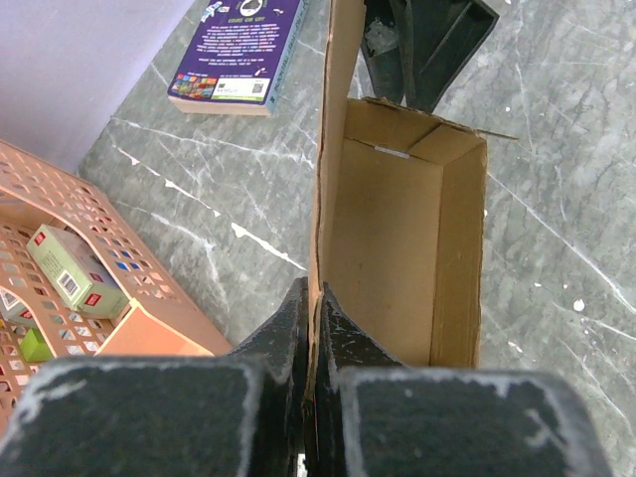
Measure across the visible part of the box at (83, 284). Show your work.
Real size ≈ 12.2 cm
Opposite edges: (41, 227), (108, 317)
Size in the image = √((108 − 41)² + (317 − 227)²) = 112 px
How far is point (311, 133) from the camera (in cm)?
39.9
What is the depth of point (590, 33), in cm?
32.7
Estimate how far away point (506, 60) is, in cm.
34.7
